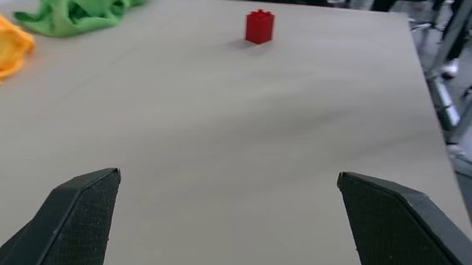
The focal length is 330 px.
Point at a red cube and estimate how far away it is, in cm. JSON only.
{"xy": [259, 21], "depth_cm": 49.6}
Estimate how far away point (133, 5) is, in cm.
69.2
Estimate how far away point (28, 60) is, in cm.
49.5
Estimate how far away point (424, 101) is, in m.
0.37
